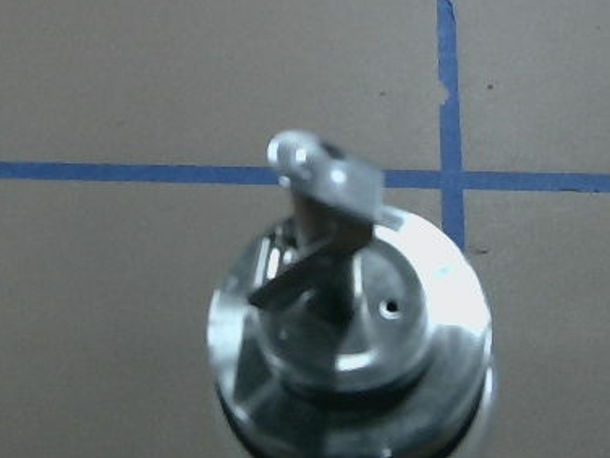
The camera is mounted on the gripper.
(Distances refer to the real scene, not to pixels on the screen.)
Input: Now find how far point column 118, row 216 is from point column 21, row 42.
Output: 13.6 cm
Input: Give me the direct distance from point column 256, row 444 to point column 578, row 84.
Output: 29.5 cm
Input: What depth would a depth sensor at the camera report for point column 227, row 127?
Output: 37.3 cm
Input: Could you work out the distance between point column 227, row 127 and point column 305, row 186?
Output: 26.4 cm
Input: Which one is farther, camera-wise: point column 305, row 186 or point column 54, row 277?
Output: point column 54, row 277
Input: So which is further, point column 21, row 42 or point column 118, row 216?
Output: point column 21, row 42
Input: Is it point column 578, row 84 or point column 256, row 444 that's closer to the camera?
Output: point column 256, row 444
